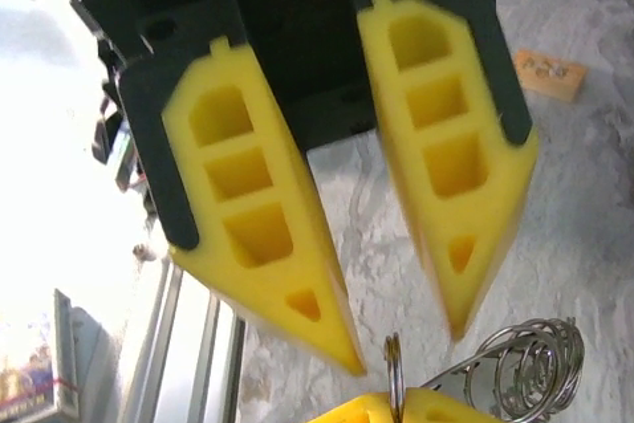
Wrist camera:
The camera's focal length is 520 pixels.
To get the small wooden tile at column 547, row 76 out of the picture by the shortest sideways route, do I slide it left or right?
right
If a tool sits on the left side of the small wooden tile at column 547, row 76 in the camera's view and pushes it sideways, will the small wooden tile at column 547, row 76 move away from the gripper?
yes
